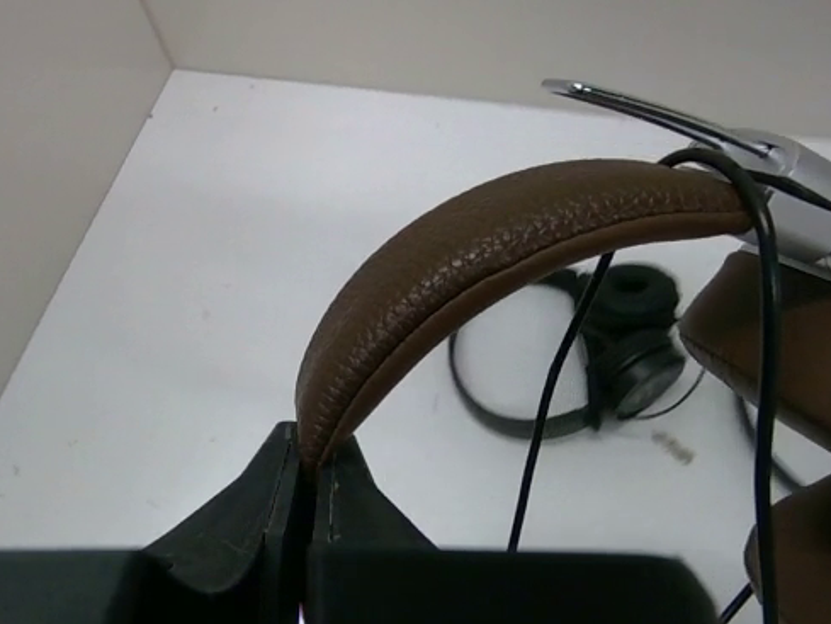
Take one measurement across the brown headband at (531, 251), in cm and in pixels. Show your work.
Physical size ≈ 6.9 cm
Edge pixels: (298, 380), (679, 170)
Apparent size = sqrt((679 - 298)^2 + (380 - 170)^2) = 435 px
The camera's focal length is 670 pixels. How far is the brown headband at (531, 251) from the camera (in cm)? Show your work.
Distance from the camera = focal length * physical size / apparent size = 670 * 6.9 / 435 = 10.6 cm
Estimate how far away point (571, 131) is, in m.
0.61
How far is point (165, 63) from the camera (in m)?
0.71
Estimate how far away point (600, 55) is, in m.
0.56
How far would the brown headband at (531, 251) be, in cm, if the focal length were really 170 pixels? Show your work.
Distance from the camera = focal length * physical size / apparent size = 170 * 6.9 / 435 = 2.7 cm
